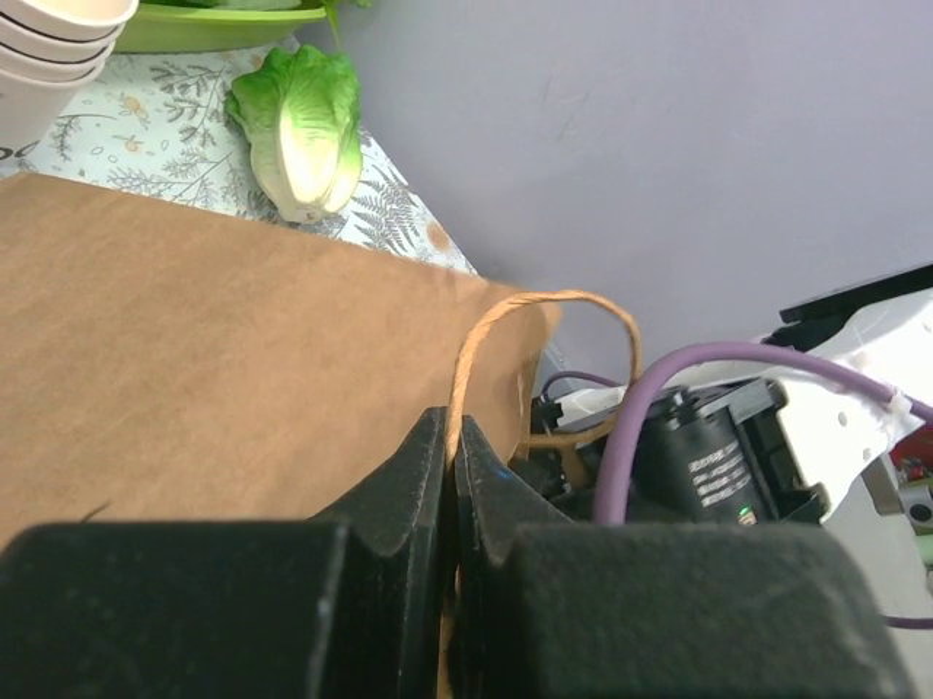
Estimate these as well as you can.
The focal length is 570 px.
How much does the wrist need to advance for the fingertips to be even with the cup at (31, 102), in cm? 23.1cm in the pointing direction.
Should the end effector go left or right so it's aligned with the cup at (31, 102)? For the cup at (31, 102), it's left.
